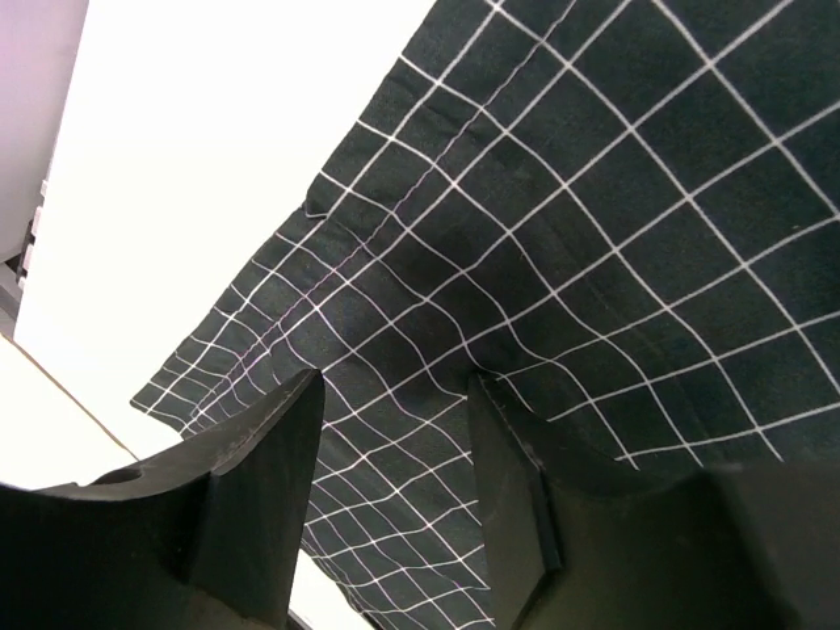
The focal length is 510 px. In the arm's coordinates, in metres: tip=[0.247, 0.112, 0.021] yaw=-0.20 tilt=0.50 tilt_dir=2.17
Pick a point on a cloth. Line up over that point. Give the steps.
Cloth: at (575, 204)
Going straight down, the gripper lands at: (402, 371)
Gap right in the picture ≈ 0.041 m
Gap up in the picture ≈ 0.058 m
Picture right, in the arm's axes = (cos(yaw), sin(yaw)) = (cos(-0.20), sin(-0.20)) = (0.980, -0.199)
Picture up, in the arm's axes = (-sin(yaw), cos(yaw)) = (0.199, 0.980)
Move = gap right × picture right + gap up × picture up = 0.041 × (0.980, -0.199) + 0.058 × (0.199, 0.980) = (0.052, 0.049) m
New position = tip + move = (0.247, 0.112) + (0.052, 0.049) = (0.299, 0.161) m
Length of the move = √(0.052² + 0.049²) = 0.071 m
Lined up to begin with (within 0.02 m)? 0.071 ≥ 0.02, so no
